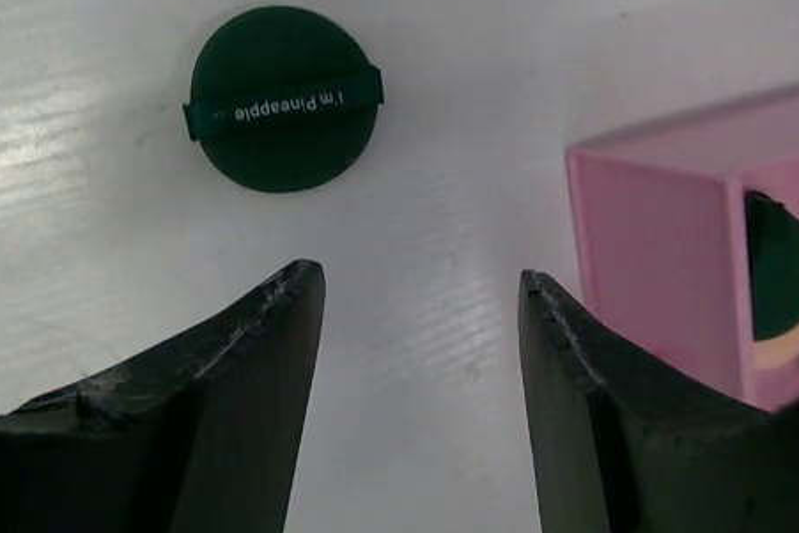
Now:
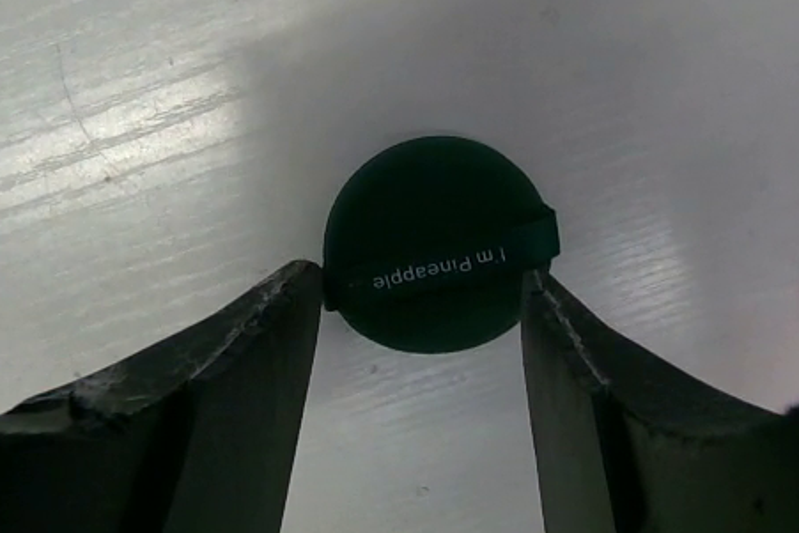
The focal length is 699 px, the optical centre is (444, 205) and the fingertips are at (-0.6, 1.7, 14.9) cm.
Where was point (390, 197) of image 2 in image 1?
[249, 46]
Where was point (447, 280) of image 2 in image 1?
[296, 116]
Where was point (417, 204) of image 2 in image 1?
[271, 53]
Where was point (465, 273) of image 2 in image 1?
[311, 112]
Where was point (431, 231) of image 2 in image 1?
[283, 75]
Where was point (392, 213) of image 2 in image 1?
[251, 59]
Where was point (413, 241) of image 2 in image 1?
[268, 81]
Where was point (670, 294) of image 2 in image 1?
[466, 160]
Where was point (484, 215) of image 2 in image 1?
[324, 66]
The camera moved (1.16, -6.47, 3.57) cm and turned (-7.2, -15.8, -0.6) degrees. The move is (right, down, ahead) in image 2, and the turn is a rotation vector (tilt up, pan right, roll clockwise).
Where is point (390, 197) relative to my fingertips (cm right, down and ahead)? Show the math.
In image 1: (249, 46)
Lens distortion: small
With the camera's turn undone = (249, 46) rotated by (7.2, 15.8, 0.6) degrees = (446, -43)
Shift in y = -43 - 197 = -240 px
Pixels from centre = -43 - 205 = -248 px
Depth = (focal length * move down - pixels from centre * move ahead) / shift = (699 * (-6.47) - (-248) * 3.57) / (-240) = (-4522.53 - (-885.36)) / (-240) = -3637.17 / (-240) = 15.2 cm
Right of the camera = (x - centre x) * depth / focal length = (390 - 444) * 15.2 / 699 = -1.2 cm
Down from the camera = (y - centre y) * depth / focal length = (197 - 205) * 15.2 / 699 = -0.2 cm
Offset = (right, down, depth) - fingertips = (-1.2, -0.2, 15.2) - (-0.6, 1.7, 14.9) = (-0.6, -1.9, 0.3) cm
Between the fingers? no
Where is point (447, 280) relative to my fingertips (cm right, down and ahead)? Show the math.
In image 1: (296, 116)
Lens distortion: small
With the camera's turn undone = (296, 116) rotated by (7.2, 15.8, 0.6) degrees = (491, 26)
Shift in y = 26 - 280 = -254 px
Pixels from centre = 26 - 205 = -179 px
Depth = (focal length * move down - pixels from centre * move ahead) / shift = (699 * (-6.47) - (-179) * 3.57) / (-254) = (-4522.53 - (-639.03)) / (-254) = -3883.5 / (-254) = 15.3 cm
Right of the camera = (x - centre x) * depth / focal length = (447 - 444) * 15.3 / 699 = 0.1 cm
Down from the camera = (y - centre y) * depth / focal length = (280 - 205) * 15.3 / 699 = 1.6 cm
Offset = (right, down, depth) - fingertips = (0.1, 1.6, 15.3) - (-0.6, 1.7, 14.9) = (0.7, -0.1, 0.4) cm
Between the fingers? yes
